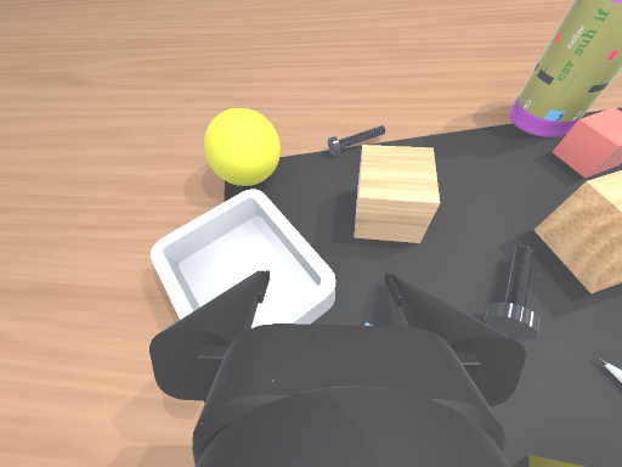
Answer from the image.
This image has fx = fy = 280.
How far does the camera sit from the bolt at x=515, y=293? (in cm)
15.7
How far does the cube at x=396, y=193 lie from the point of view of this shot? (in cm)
16.3
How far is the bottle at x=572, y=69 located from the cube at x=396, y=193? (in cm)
16.9
